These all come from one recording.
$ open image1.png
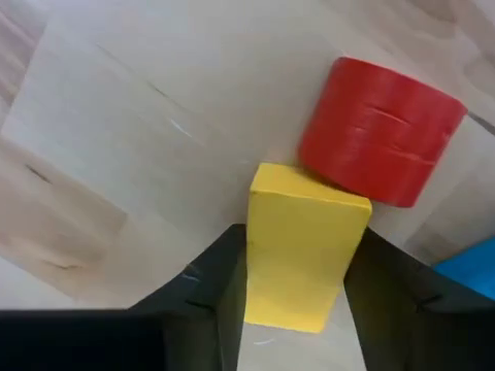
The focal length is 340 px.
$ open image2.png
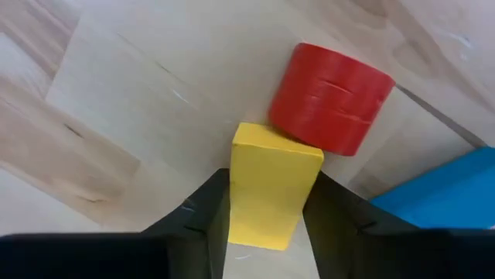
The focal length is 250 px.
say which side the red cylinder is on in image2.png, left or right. Right
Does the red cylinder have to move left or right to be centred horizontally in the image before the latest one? Left
